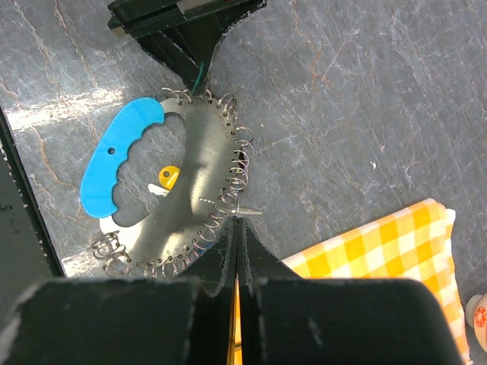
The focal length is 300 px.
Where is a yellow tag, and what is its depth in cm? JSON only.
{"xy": [168, 175], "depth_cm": 28.2}
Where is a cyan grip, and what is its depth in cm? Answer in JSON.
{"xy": [144, 112], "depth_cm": 26.9}
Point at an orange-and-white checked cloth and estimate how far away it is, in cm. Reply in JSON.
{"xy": [406, 243], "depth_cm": 37.3}
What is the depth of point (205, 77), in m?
0.245
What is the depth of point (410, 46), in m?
0.380
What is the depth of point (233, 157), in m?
0.302
